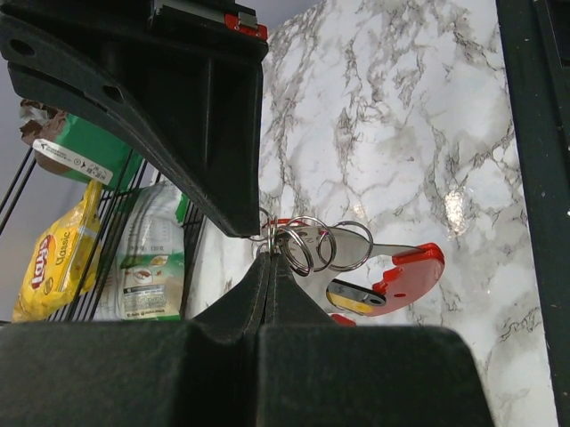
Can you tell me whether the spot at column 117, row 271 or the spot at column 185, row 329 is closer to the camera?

spot at column 185, row 329

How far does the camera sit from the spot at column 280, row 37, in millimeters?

719

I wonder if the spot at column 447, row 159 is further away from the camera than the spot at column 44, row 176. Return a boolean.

false

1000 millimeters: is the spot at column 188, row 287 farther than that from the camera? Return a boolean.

false

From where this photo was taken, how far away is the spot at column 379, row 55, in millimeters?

523

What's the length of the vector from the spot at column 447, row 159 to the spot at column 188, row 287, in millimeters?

429

